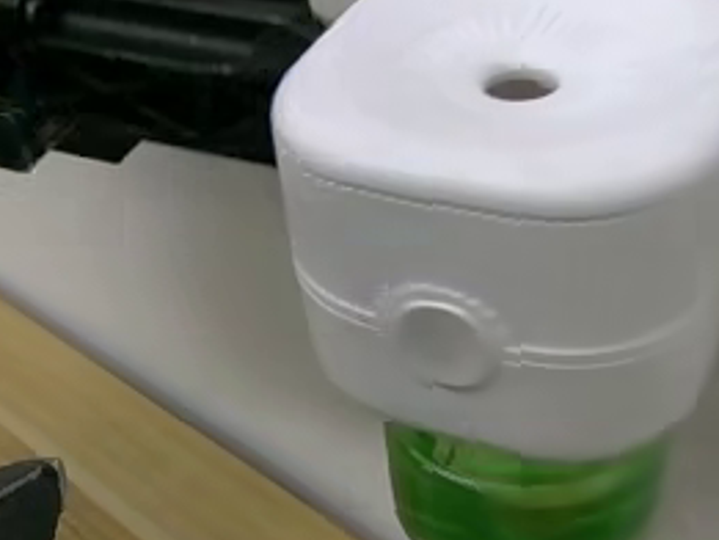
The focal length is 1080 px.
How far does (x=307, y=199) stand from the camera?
0.409 feet

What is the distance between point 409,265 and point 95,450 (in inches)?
14.38

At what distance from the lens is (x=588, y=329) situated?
0.119 metres

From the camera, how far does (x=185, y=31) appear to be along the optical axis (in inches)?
7.20

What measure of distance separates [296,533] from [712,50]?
310mm

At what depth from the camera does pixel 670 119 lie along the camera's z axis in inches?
4.66

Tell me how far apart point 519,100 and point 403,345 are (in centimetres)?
3.3

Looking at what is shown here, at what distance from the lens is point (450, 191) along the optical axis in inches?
4.50

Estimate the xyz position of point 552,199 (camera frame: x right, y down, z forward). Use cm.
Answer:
(2.0, -0.7, 11.1)

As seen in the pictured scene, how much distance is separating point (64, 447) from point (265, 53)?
32.8cm

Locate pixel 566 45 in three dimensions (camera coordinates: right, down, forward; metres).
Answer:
(0.025, -0.027, 0.135)

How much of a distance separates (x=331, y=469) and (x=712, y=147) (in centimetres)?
30.7

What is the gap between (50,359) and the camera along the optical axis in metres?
0.512

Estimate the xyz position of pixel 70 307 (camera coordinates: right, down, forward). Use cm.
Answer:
(-13.5, 1.8, 50.2)

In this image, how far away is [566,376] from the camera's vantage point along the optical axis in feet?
0.404

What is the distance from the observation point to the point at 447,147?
0.117 meters

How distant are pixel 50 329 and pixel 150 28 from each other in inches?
14.78

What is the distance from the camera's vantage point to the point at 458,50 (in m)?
0.136
